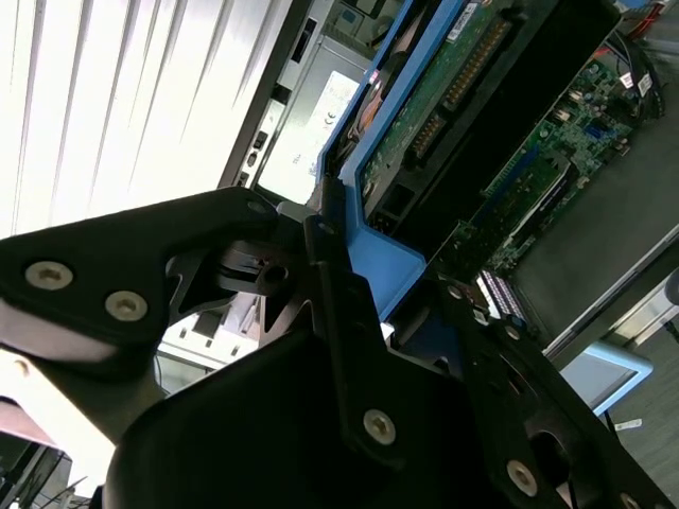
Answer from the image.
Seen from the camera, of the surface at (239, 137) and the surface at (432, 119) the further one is the surface at (239, 137).
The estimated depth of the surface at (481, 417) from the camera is 7.6 cm.
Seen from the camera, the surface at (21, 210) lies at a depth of 50.4 cm.
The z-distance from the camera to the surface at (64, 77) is 42.5 cm.
